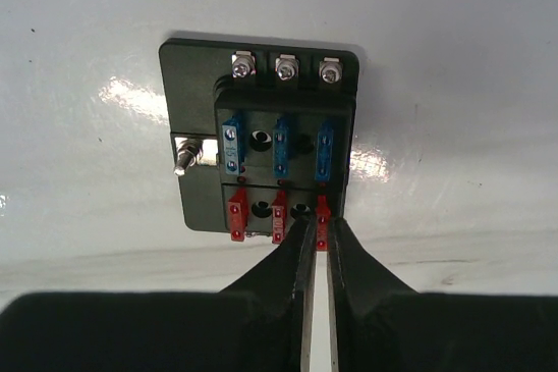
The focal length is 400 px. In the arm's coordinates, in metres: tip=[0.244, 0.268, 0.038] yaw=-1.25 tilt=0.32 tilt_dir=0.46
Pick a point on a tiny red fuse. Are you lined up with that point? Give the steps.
Tiny red fuse: at (322, 204)
Spot straight below the gripper: (318, 184)
Error right in the image ≈ 0.003 m
Error up in the image ≈ 0.006 m (as if seen from straight overhead; perspective puts the point's pixel below the landing spot)
Image right, in the arm's axes = (cos(yaw), sin(yaw)) = (cos(-1.25), sin(-1.25)) = (0.315, -0.949)
Image up, in the arm's axes = (-sin(yaw), cos(yaw)) = (0.949, 0.315)
Move = error right × image right + error up × image up = 0.003 × (0.315, -0.949) + 0.006 × (0.949, 0.315) = (0.007, -0.001) m
New position = tip + move = (0.244, 0.268) + (0.007, -0.001) = (0.251, 0.267) m
Length of the move = √(0.007² + (-0.001)²) = 0.007 m
Lined up (within 0.02 m)? 0.007 < 0.02, so yes
